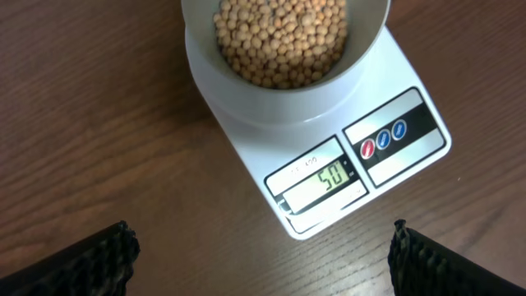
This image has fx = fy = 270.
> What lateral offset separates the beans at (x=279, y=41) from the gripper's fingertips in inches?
right: 0.4 inches
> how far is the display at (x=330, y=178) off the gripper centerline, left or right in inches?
right: 2.1 inches
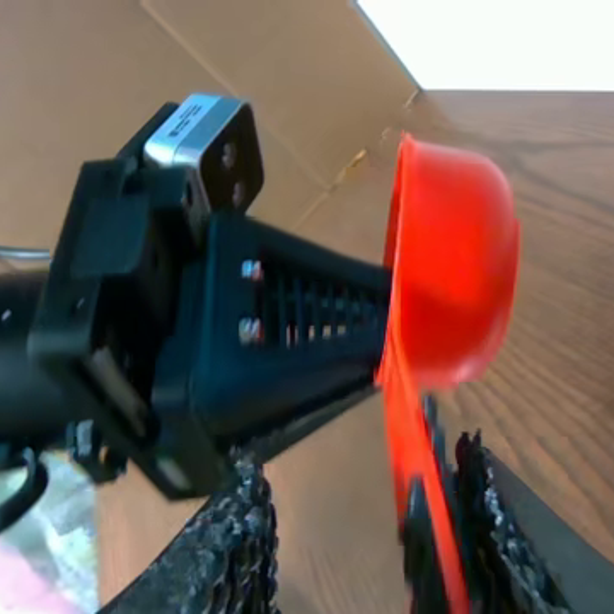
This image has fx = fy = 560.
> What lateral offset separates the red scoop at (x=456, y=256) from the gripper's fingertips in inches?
right: 1.0 inches
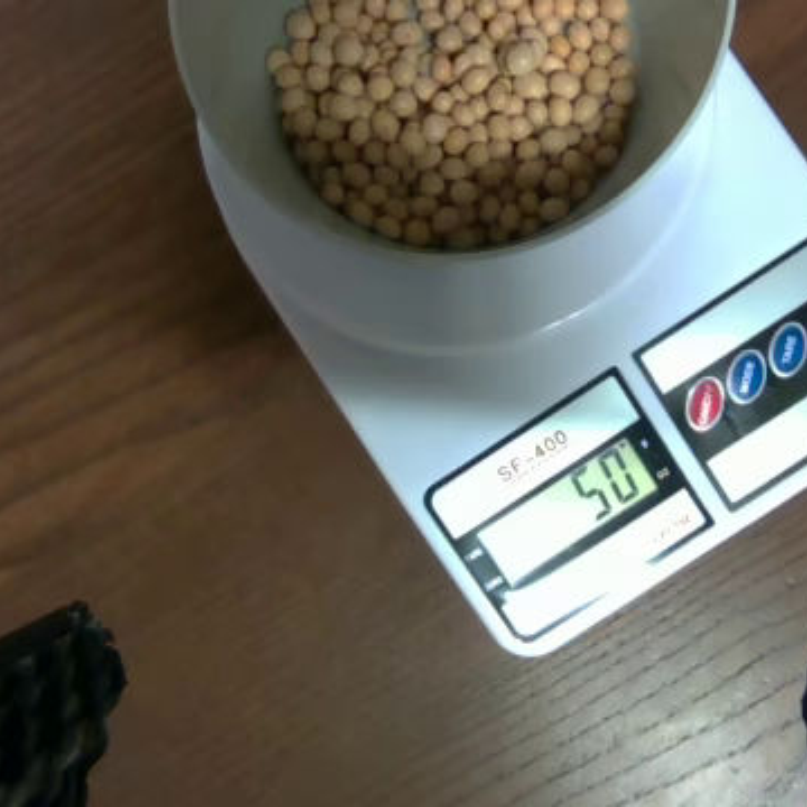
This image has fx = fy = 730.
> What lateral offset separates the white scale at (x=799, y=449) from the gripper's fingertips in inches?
right: 3.8 inches
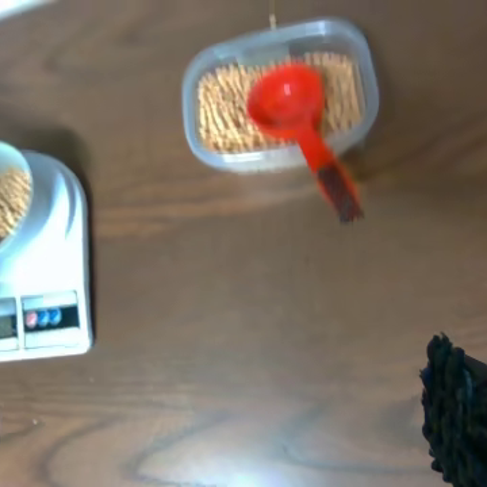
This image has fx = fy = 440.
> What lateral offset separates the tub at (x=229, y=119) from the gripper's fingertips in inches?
right: 1.3 inches
